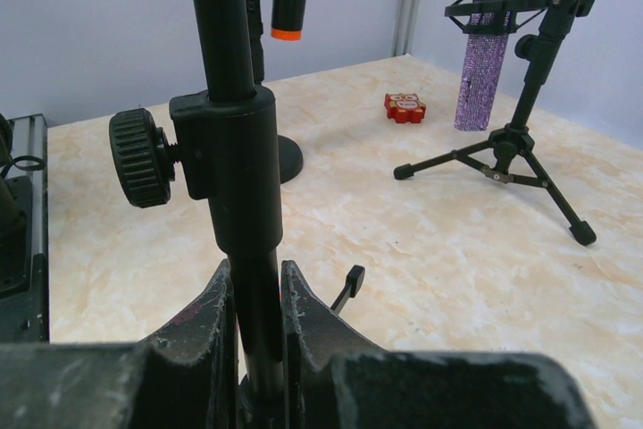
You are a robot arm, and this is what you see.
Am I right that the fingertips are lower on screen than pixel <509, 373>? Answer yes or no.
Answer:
No.
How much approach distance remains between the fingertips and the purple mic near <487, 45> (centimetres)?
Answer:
31.4 cm along the approach axis.
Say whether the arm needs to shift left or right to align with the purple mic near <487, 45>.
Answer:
Right for the purple mic near <487, 45>.
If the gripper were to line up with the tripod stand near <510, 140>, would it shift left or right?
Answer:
Should be right.
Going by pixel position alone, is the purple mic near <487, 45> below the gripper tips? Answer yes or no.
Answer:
No.
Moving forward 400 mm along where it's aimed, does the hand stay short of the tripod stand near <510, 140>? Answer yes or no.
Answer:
no
